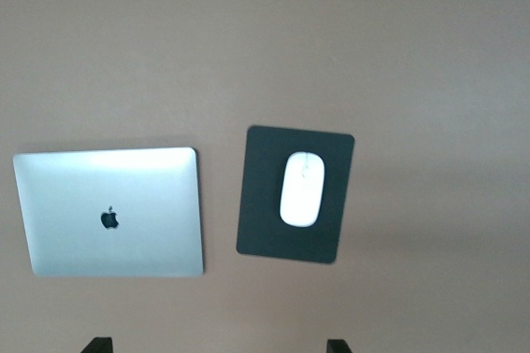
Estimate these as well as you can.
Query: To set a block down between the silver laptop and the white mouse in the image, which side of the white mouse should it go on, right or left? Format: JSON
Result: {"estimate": "left"}
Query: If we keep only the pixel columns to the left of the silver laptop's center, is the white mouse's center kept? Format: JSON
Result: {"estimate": "no"}
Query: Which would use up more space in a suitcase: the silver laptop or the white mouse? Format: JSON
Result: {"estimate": "the silver laptop"}
